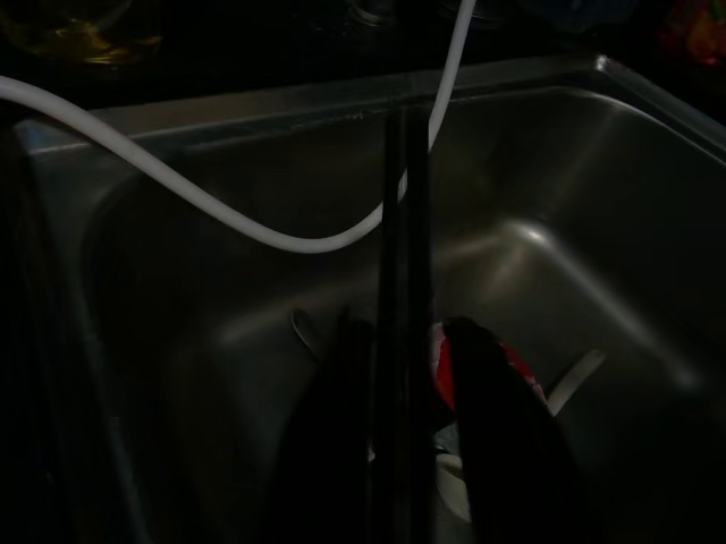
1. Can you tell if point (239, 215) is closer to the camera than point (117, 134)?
no
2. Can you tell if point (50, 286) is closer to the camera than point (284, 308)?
yes
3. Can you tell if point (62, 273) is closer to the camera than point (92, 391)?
no
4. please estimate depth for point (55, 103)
22 centimetres
